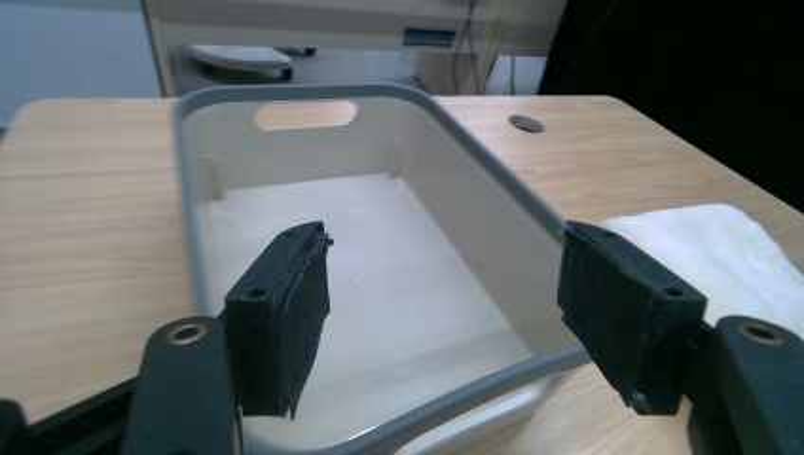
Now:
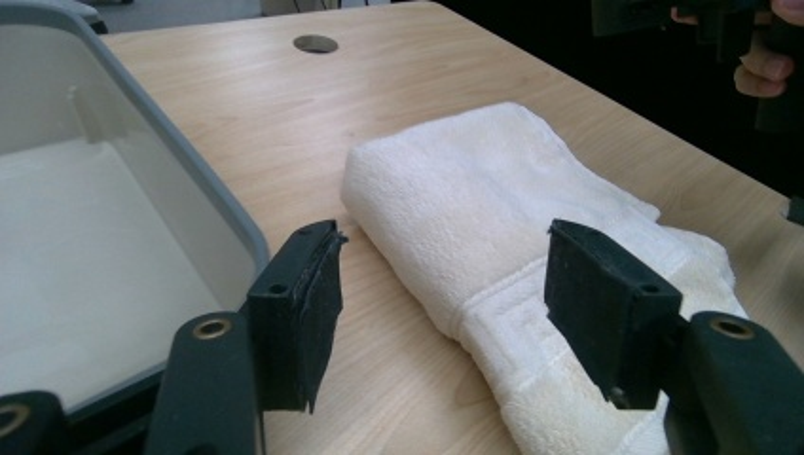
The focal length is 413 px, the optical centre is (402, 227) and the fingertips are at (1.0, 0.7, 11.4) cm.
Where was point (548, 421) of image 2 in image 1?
out of view
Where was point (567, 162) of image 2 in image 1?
[784, 265]
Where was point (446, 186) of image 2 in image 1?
[694, 265]
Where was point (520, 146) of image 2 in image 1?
[740, 243]
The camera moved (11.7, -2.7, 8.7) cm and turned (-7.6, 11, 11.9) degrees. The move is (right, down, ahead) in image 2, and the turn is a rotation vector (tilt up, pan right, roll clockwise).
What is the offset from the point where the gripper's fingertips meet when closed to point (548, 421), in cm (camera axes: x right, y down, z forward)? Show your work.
Same point in image 1: out of view, so can't triangulate
Depth ≈ 17.0 cm
Right of the camera = (x − centre x) × depth / focal length = (548 − 402) × 17.0 / 413 = 6.0 cm
Down from the camera = (y − centre y) × depth / focal length = (421 − 227) × 17.0 / 413 = 8.0 cm
Offset = (right, down, depth) − fingertips = (6.0, 8.0, 17.0) − (1.0, 0.7, 11.4) = (5.0, 7.3, 5.6) cm
Would closing now pinch that exact spot? no
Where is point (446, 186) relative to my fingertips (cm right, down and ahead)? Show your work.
Same point in image 1: (694, 265)
Lens distortion: small
Without the rotation = (694, 265) rotated by (7.6, -11, -11.9) degrees = (586, 162)
Parallax in x = 586 − 446 = 140 px
Pixels from centre = 586 − 402 = 184 px
Depth = (focal length × move right − pixels from centre × move ahead) / parallax = (413 × 11.7 − 184 × 8.7) / 140 = (4832.1 − 1600.8) / 140 = 3231.3 / 140 = 23.1 cm
Right of the camera = (x − centre x) × depth / focal length = (446 − 402) × 23.1 / 413 = 2.5 cm
Down from the camera = (y − centre y) × depth / focal length = (186 − 227) × 23.1 / 413 = -2.3 cm
Offset = (right, down, depth) − fingertips = (2.5, -2.3, 23.1) − (1.0, 0.7, 11.4) = (1.5, -3.0, 11.7) cm
Would closing now pinch that exact spot? no
